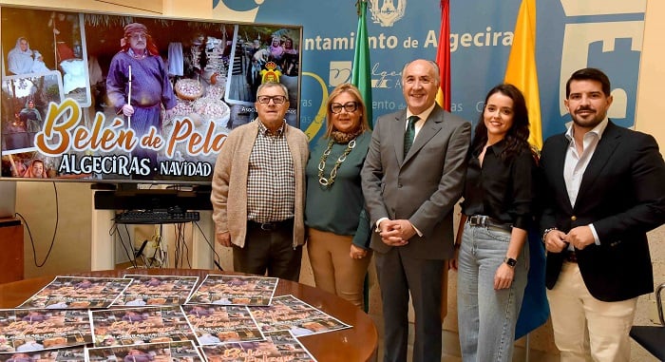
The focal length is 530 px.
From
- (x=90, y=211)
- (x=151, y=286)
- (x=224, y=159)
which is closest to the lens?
(x=151, y=286)

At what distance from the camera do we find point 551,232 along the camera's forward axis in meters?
2.09

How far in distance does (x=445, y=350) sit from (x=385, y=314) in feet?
3.59

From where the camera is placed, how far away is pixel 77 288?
1.83m

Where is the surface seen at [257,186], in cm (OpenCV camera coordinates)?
(-38, 3, 270)

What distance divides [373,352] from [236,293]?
62 centimetres

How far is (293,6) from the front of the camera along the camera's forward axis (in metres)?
3.76

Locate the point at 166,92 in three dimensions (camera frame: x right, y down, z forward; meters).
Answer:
(-1.00, -0.53, 3.16)

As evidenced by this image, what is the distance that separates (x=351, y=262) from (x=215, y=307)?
1082mm

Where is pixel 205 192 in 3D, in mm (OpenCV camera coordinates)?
(-796, 72, 3301)

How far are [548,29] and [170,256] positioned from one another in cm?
346

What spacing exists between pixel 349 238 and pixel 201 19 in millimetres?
1625

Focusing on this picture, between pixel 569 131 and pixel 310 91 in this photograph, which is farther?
pixel 310 91

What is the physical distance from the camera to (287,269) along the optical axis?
2.86 meters

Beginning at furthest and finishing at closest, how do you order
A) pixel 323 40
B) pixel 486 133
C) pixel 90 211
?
pixel 90 211 > pixel 323 40 > pixel 486 133

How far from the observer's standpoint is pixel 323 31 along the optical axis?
3660mm

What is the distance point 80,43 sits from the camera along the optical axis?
3.08 metres

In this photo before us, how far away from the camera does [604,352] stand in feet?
6.63

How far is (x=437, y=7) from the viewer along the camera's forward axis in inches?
130

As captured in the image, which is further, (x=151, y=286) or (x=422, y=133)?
(x=422, y=133)

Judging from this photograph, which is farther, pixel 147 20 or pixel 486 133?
pixel 147 20

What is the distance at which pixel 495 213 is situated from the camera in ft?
7.13

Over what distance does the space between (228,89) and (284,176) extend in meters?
0.82
